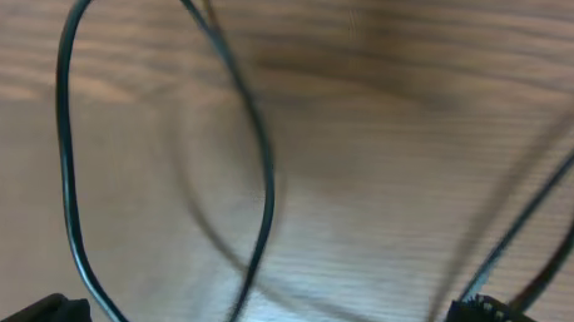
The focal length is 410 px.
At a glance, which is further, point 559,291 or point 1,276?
point 1,276

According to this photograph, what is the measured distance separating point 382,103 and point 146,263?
159 mm

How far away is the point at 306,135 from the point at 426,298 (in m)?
0.11

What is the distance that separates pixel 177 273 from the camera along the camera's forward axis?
0.22 metres

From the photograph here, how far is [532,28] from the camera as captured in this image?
0.722 feet

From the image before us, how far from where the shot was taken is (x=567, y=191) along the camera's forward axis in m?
0.21

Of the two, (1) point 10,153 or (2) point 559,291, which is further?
(1) point 10,153

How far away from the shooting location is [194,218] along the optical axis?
22.6cm

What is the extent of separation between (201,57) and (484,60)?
0.15 meters

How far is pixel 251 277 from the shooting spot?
22.1 centimetres

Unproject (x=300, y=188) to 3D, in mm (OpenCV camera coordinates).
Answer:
(7, 15, 223)

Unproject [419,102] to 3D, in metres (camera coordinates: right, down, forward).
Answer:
(0.070, -0.031, 0.221)

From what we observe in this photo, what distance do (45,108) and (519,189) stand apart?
10.59 inches

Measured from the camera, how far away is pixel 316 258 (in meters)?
0.22

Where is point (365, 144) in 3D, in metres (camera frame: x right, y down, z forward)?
(0.042, -0.009, 0.222)

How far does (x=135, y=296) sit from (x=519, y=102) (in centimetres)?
23.4

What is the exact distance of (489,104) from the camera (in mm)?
219

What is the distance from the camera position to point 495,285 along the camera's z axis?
8.36 inches

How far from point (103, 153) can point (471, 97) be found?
206 mm

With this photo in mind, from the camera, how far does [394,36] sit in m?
0.23
